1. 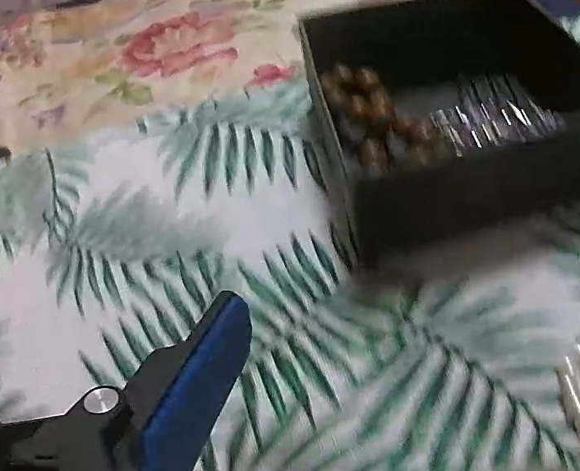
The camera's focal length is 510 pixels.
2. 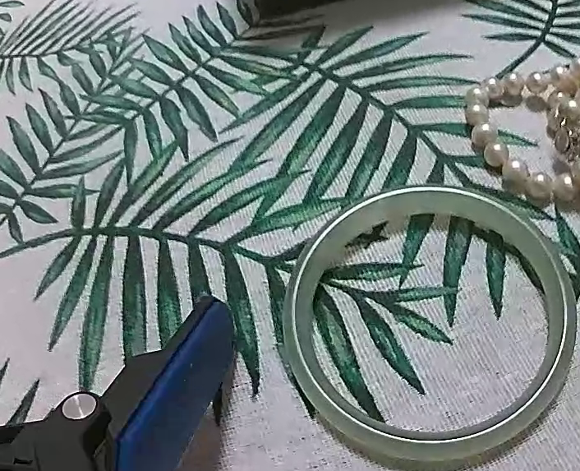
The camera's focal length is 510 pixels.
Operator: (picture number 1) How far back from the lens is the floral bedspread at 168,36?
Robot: 102.9 cm.
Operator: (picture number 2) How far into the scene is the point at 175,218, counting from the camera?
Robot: 15.3 cm.
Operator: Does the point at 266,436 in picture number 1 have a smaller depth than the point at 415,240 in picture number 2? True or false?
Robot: False.
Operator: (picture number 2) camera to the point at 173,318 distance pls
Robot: 13.7 cm.
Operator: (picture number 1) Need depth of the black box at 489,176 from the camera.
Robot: 18.1 cm.
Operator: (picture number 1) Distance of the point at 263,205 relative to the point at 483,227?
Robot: 10.6 cm.
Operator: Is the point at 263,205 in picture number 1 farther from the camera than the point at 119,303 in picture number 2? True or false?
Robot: True.
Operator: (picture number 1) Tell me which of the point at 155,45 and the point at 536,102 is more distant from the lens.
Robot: The point at 155,45.
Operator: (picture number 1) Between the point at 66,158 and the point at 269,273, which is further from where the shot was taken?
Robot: The point at 66,158.
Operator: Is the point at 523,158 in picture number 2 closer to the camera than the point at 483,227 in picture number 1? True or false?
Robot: True.
